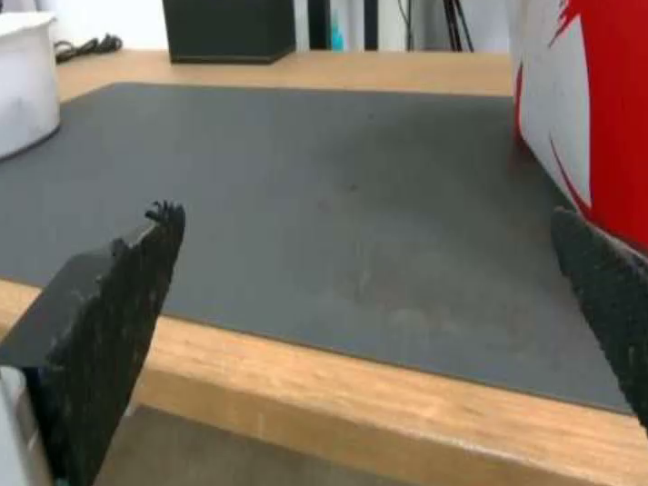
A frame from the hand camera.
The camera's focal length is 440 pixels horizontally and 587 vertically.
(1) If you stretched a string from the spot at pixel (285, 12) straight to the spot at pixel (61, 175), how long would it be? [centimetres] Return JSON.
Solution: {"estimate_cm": 48.2}
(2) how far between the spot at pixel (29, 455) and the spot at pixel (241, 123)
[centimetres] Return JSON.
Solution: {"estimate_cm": 45.7}
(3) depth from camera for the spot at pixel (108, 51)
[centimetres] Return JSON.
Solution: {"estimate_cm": 94.4}
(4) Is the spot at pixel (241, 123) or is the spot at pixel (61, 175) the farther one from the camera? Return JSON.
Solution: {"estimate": "spot at pixel (241, 123)"}
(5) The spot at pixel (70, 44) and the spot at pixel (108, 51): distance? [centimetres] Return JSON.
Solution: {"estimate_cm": 15.3}
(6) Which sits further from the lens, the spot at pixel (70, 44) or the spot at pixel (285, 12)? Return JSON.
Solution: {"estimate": "spot at pixel (70, 44)"}
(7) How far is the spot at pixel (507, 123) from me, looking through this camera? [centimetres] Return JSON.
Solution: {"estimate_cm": 45.3}
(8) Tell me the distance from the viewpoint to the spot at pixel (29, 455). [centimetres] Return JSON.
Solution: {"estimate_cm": 6.4}
